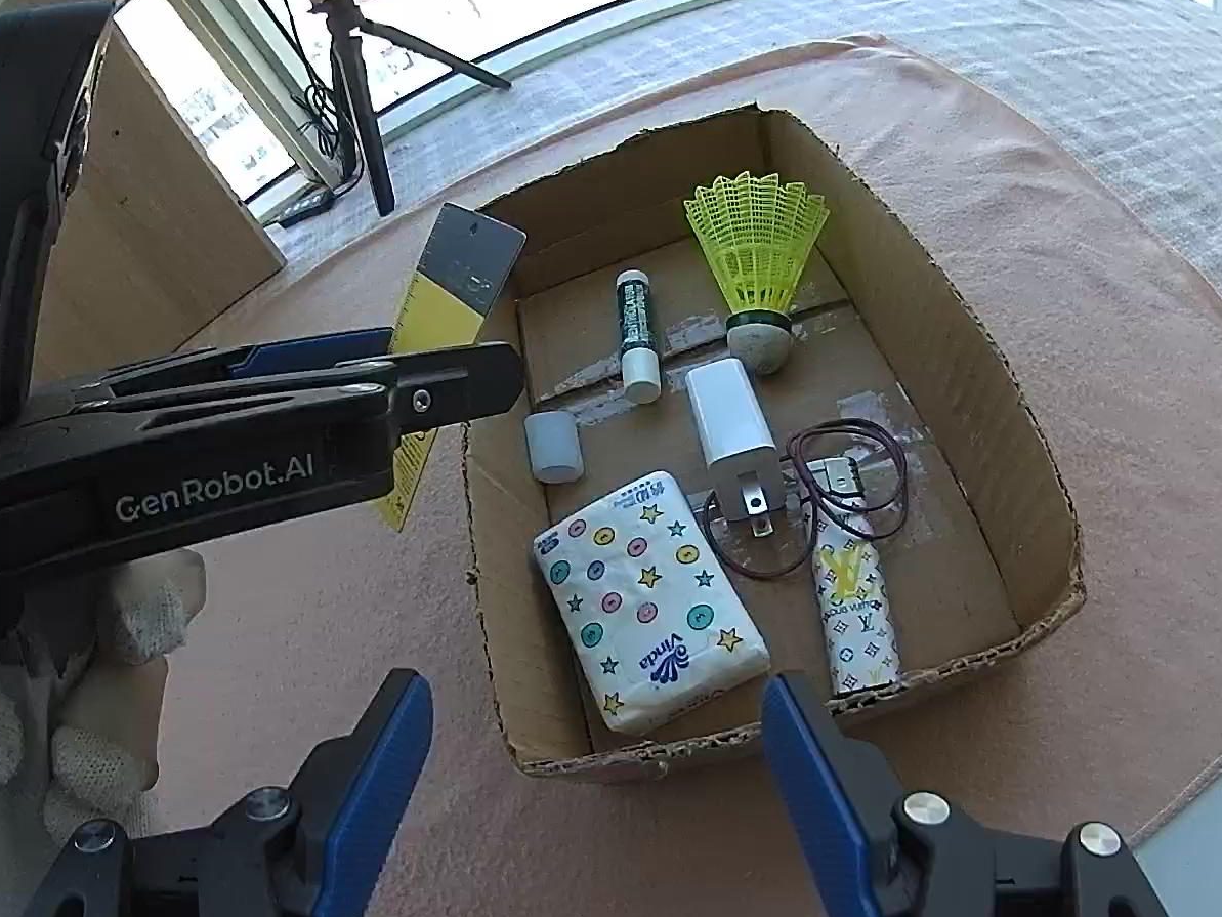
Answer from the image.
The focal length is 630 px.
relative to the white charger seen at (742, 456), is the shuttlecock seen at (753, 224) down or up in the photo up
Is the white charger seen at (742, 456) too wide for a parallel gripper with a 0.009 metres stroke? Yes.
